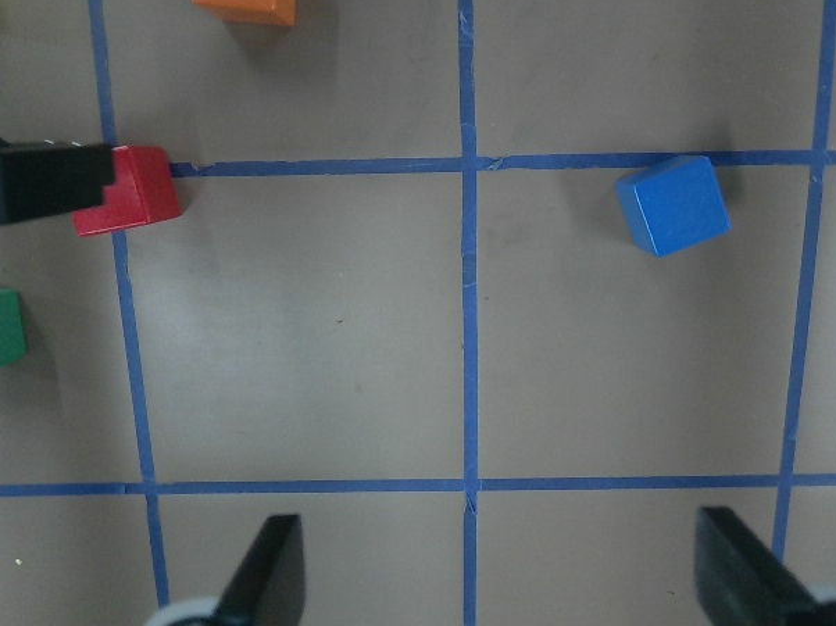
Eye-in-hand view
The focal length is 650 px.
On the horizontal axis of the image, the gripper is positioned relative to the green cube at <14, 347> on the right.
With respect to the red block at <140, 199>, the blue block at <671, 201> is positioned to the right in the frame.
Considering only the image's vertical axis, the way the green cube at <14, 347> lies from the blue block at <671, 201> is down.
